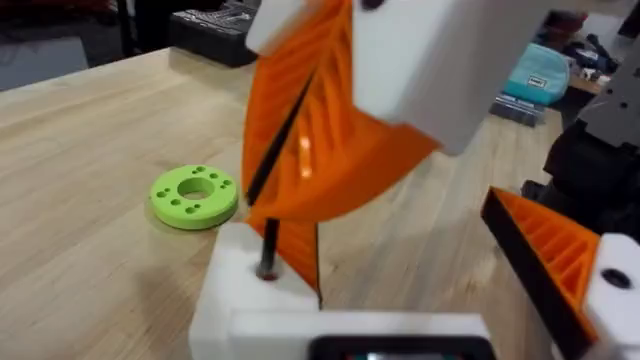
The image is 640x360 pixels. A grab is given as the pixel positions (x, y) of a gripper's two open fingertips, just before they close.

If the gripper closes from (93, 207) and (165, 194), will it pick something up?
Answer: No

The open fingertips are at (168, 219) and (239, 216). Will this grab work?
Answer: No

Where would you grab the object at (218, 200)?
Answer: [[134, 213], [200, 197]]

